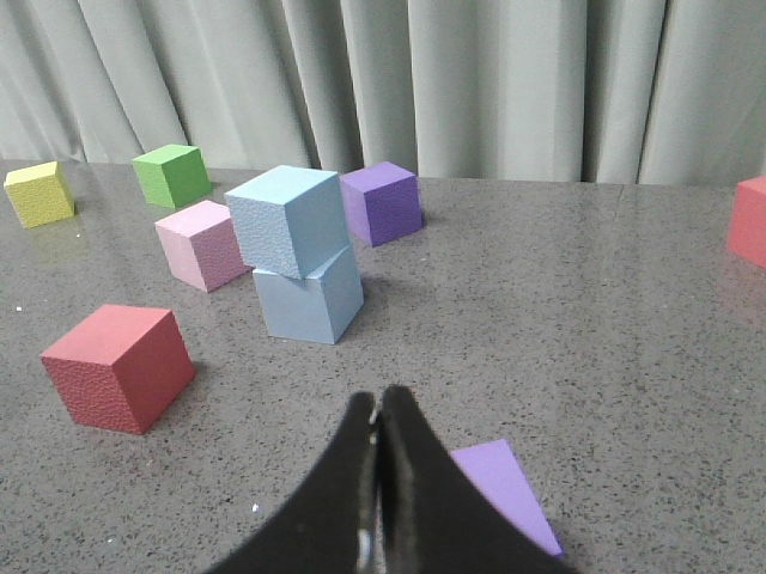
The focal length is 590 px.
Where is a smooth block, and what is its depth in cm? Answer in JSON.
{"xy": [121, 365], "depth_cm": 37.4}
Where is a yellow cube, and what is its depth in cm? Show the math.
Position in the image: (38, 190)
Endpoints: (31, 167), (46, 221)
Span in pixels = sqrt((46 - 31)^2 + (221 - 167)^2) = 56 px
Actual span ≈ 7.0 cm
Depth = focal length * actual span / span in pixels = 590 * 7.0 / 56 = 73.8 cm
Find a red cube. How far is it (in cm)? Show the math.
Position in the image: (748, 212)
Endpoints: (746, 179), (746, 258)
Span in pixels = 258 - 179 = 79 px
Actual span ≈ 6.3 cm
Depth = focal length * actual span / span in pixels = 590 * 6.3 / 79 = 47.1 cm
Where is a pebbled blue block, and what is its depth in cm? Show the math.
Position in the image: (315, 307)
Endpoints: (264, 314), (361, 289)
Span in pixels = sqrt((361 - 264)^2 + (314 - 289)^2) = 100 px
Actual span ≈ 8.0 cm
Depth = focal length * actual span / span in pixels = 590 * 8.0 / 100 = 47.2 cm
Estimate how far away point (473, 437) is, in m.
0.35
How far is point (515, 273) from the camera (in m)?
0.51
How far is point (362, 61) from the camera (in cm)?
70.7
